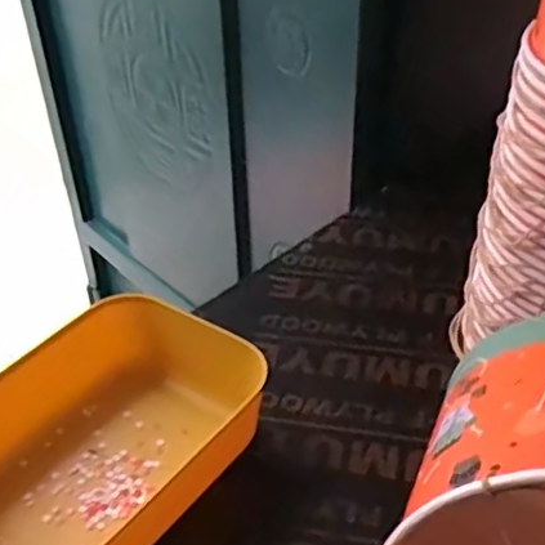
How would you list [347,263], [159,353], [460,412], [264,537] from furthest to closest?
[347,263]
[159,353]
[264,537]
[460,412]

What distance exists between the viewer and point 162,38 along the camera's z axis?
0.90 m

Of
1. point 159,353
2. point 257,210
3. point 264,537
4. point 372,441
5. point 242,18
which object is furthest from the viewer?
point 257,210

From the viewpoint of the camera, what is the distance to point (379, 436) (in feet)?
1.56

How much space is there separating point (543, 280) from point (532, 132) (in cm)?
8.6

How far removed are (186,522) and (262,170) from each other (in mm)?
538

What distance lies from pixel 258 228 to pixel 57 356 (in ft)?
1.57

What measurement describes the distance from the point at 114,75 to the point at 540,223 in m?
0.80

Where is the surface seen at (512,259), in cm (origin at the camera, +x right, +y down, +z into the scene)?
(14.4, -0.7, 45.9)

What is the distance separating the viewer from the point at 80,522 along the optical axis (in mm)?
424

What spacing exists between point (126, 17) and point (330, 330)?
59.0cm

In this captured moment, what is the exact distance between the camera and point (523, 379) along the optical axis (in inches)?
12.93

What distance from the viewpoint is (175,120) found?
0.97 meters

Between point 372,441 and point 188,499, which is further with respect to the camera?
point 372,441

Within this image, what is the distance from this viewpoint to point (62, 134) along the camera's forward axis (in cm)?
129.9

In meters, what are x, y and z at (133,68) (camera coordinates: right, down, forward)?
(-0.186, -0.268, 1.023)

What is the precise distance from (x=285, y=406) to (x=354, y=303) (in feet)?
0.41

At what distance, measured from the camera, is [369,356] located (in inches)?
21.15

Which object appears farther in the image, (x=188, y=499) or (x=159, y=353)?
(x=159, y=353)

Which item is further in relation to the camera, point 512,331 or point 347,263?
point 347,263

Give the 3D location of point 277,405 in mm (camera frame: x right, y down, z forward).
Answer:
(3, 90, 500)

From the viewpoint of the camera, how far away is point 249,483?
1.455 ft

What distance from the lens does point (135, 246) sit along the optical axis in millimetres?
1242
